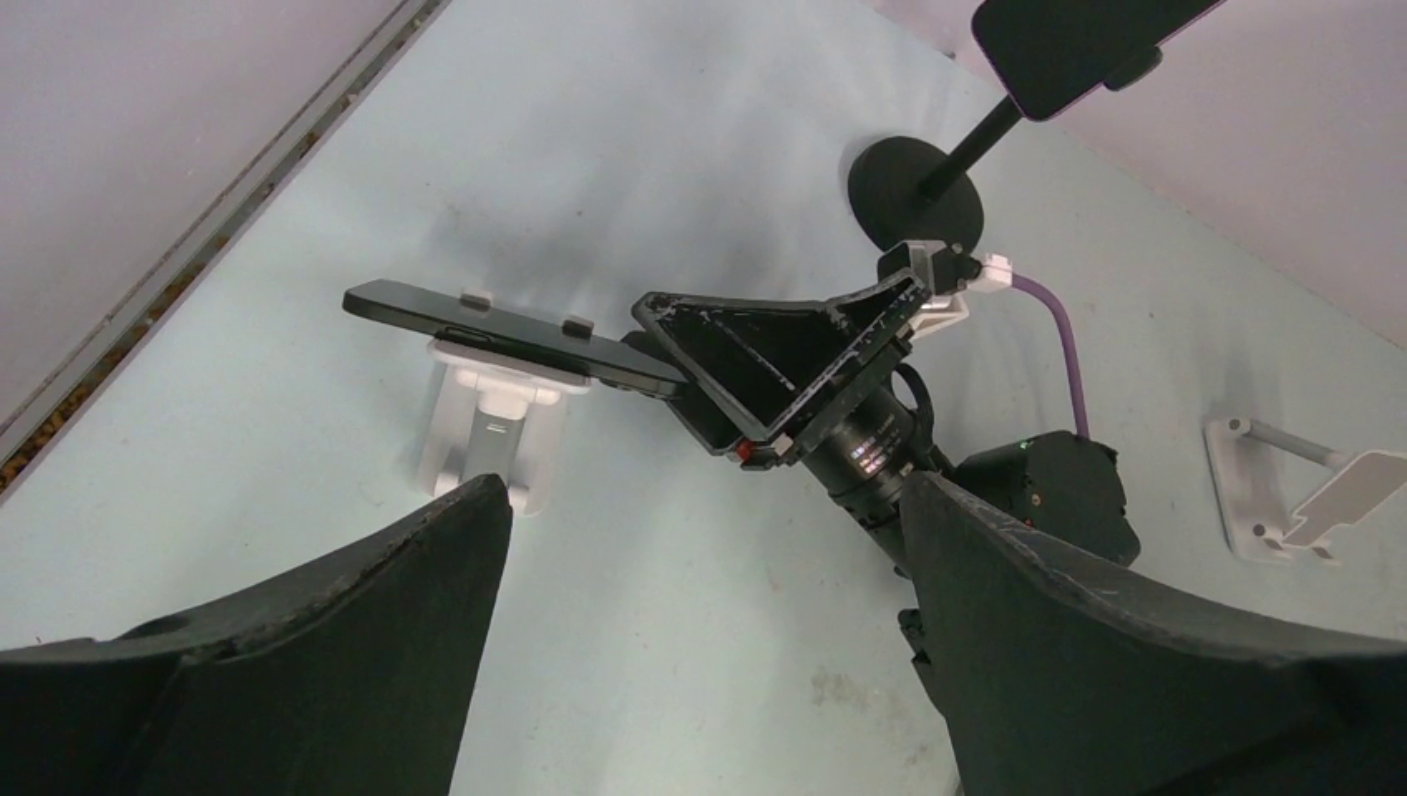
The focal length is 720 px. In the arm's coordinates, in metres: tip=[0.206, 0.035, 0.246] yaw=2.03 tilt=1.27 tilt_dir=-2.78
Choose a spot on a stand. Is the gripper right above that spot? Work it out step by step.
Stand: pixel (488, 428)
Where the gripper would land: (553, 600)
Error right in the picture ≈ -0.041 m
Error up in the picture ≈ 0.065 m
Picture right, in the arm's axes = (cos(yaw), sin(yaw)) = (cos(2.03), sin(2.03)) = (-0.443, 0.896)
Picture up, in the arm's axes = (-sin(yaw), cos(yaw)) = (-0.896, -0.443)
Move = error right × picture right + error up × picture up = -0.041 × (-0.443, 0.896) + 0.065 × (-0.896, -0.443) = (-0.040, -0.066) m
New position = tip + move = (0.206, 0.035) + (-0.040, -0.066) = (0.166, -0.031) m
Length of the move = √((-0.040)² + (-0.066)²) = 0.077 m
Lined up (within 0.02 m)? 0.077 ≥ 0.02, so no
